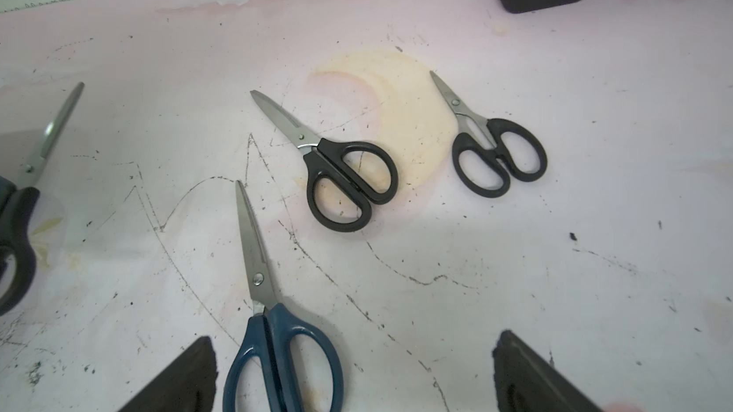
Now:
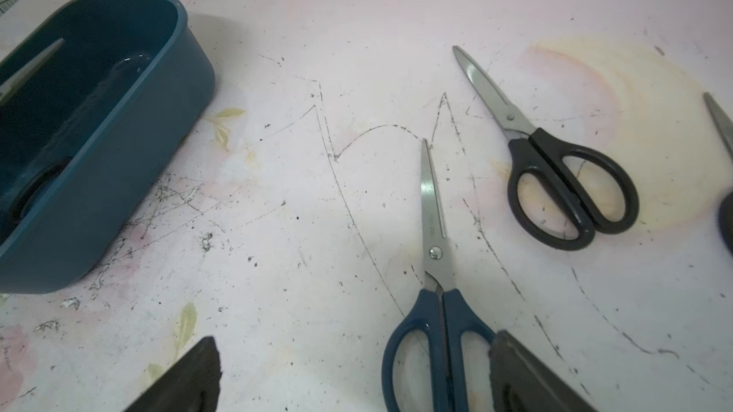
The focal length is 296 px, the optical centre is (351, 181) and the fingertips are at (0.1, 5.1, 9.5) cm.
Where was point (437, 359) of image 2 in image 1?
[267, 375]
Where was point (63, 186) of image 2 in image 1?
out of view
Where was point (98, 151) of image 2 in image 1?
out of view
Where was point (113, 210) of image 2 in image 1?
out of view
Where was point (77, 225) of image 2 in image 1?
out of view
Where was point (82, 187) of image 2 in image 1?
out of view
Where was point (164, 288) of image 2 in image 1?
out of view
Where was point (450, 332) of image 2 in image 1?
[275, 344]
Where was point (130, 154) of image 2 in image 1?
out of view
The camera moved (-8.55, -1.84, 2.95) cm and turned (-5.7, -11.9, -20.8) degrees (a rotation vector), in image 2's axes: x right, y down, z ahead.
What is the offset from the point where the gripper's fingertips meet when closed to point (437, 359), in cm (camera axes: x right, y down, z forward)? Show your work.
Match in image 1: (267, 375)
Lens distortion: small
Without the rotation = (267, 375) rotated by (5.7, 11.9, 20.8) degrees = (281, 300)
Shift in x = 281 - 437 = -156 px
Pixels from centre = 281 - 351 = -70 px
Depth = (focal length * move right - pixels from centre * move ahead) / shift = (296 * (-8.55) - (-70) * 2.95) / (-156) = (-2530.8 - (-206.5)) / (-156) = -2324.3 / (-156) = 14.9 cm
Right of the camera ~ 4.4 cm
Down from the camera ~ 8.4 cm
From the fingertips = (right, down, depth) - fingertips = (4.4, 8.4, 14.9) - (0.1, 5.1, 9.5) = (4.3, 3.3, 5.4) cm
Between the fingers? no
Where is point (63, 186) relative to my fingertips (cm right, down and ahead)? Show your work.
Match in image 1: out of view, so can't triangulate
Estimated depth ~ 18.2 cm
Right of the camera = (x - centre x) * depth / focal length = (63 - 351) * 18.2 / 296 = -17.7 cm
Down from the camera = (y - centre y) * depth / focal length = (186 - 181) * 18.2 / 296 = 0.3 cm
From the fingertips = (right, down, depth) - fingertips = (-17.7, 0.3, 18.2) - (0.1, 5.1, 9.5) = (-17.8, -4.8, 8.7) cm
Between the fingers? no
